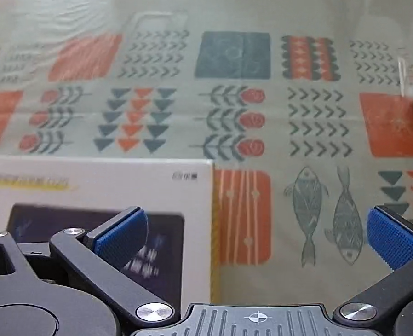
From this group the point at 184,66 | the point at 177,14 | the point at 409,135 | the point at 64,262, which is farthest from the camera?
the point at 177,14

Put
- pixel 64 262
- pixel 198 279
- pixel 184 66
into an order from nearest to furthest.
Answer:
pixel 64 262
pixel 198 279
pixel 184 66

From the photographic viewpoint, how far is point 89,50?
490 millimetres

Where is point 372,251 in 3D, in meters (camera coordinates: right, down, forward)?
(0.158, 0.085, 0.300)

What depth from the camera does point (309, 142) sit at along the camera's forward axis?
37.4 centimetres

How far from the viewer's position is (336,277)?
0.29m

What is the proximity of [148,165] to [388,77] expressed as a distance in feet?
1.15

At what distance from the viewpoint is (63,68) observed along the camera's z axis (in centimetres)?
47.3

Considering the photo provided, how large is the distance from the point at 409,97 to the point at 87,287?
1.494ft

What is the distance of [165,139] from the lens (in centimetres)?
39.1

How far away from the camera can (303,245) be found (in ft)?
1.03

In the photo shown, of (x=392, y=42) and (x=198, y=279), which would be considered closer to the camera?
(x=198, y=279)

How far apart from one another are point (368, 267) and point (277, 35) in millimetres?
354

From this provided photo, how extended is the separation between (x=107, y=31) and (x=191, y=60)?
6.66 inches

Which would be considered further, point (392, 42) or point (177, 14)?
point (177, 14)

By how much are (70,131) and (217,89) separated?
195 mm

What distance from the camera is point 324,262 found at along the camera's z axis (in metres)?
0.30

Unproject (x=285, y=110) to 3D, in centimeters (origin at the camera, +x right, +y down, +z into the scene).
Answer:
(9.4, -6.9, 40.1)

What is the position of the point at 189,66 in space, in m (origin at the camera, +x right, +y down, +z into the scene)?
(-0.025, -0.135, 0.452)

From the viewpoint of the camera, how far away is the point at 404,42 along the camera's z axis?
0.46 m

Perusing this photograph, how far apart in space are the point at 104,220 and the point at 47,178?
74 mm

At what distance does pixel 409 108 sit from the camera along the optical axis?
0.39 m

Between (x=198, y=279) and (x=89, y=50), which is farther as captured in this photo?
(x=89, y=50)
